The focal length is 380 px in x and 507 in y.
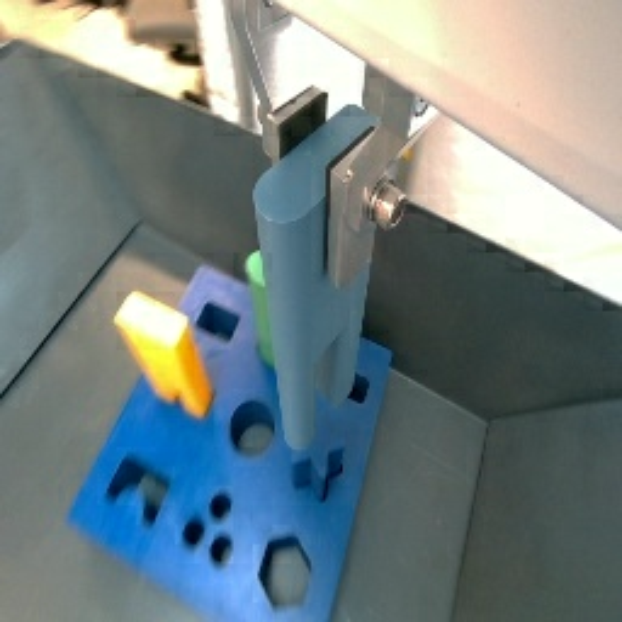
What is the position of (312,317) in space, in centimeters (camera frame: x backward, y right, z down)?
(-15.5, 0.3, 0.2)

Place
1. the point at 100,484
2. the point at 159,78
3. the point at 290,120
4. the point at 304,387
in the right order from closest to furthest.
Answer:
the point at 290,120, the point at 304,387, the point at 100,484, the point at 159,78

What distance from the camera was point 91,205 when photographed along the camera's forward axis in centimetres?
49.5

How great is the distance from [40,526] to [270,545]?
0.763 feet

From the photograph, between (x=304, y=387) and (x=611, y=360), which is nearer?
(x=304, y=387)

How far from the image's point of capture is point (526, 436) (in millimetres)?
373

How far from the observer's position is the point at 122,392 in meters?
0.425

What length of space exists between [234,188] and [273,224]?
32.7 cm

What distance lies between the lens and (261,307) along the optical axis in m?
0.325

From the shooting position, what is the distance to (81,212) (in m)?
0.487

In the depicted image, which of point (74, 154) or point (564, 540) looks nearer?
point (564, 540)

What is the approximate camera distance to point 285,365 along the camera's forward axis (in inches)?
6.74

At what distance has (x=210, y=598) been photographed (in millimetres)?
298

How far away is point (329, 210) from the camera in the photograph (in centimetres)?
12.7

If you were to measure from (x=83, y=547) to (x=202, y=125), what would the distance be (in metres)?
0.340

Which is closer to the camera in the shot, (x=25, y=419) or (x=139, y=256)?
(x=25, y=419)

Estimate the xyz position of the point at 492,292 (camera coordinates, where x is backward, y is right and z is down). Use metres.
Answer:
(-0.347, 0.173, -0.012)

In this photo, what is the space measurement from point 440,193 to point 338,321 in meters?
0.291

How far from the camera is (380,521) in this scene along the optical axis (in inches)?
14.60

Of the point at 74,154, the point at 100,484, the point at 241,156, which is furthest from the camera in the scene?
the point at 74,154

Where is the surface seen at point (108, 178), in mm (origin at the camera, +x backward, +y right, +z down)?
(-511, -266, -135)

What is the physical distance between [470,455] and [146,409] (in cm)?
33.2

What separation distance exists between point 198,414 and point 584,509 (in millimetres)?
337
